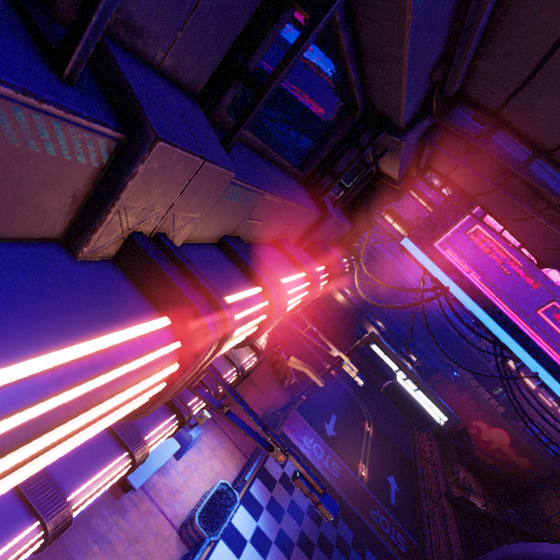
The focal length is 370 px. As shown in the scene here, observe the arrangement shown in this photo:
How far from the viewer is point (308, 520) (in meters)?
15.8

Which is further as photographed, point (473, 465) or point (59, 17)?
point (473, 465)

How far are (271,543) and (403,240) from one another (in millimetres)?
13564

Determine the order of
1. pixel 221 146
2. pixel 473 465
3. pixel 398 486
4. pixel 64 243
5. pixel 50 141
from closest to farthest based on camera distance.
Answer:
pixel 50 141, pixel 64 243, pixel 221 146, pixel 398 486, pixel 473 465

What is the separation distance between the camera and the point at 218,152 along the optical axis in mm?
2331

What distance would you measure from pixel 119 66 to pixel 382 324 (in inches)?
1592

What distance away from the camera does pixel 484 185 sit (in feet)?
27.9

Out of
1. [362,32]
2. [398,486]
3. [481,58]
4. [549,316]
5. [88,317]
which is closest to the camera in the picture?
[88,317]

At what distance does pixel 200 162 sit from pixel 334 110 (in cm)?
389

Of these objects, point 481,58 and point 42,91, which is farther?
point 481,58

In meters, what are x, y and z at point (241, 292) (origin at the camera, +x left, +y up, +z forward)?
(0.33, -0.11, 3.10)

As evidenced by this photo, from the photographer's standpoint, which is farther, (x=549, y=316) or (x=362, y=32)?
(x=549, y=316)

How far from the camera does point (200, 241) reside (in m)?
3.25

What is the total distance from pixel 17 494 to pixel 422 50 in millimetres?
7328

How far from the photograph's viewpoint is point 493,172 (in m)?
7.43

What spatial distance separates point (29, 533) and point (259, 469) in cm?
1275

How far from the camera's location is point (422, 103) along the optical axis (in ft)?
18.4

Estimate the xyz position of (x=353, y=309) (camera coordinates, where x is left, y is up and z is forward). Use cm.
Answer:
(-781, -334, 4039)

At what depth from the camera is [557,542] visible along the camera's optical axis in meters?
26.3

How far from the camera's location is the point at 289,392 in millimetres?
22779

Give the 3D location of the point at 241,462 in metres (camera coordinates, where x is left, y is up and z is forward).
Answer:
(1.68, -7.82, 15.19)

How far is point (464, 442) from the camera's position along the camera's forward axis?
35.2m

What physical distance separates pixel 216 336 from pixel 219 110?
6.37 feet
